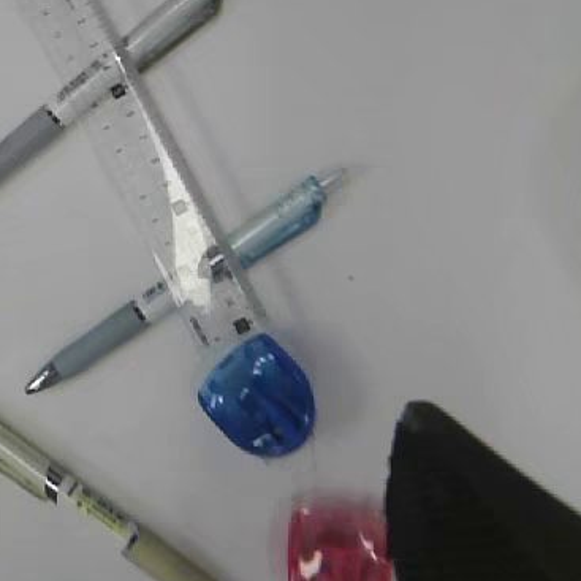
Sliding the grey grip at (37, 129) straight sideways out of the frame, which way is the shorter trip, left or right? Left.
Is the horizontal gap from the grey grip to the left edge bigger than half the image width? No.
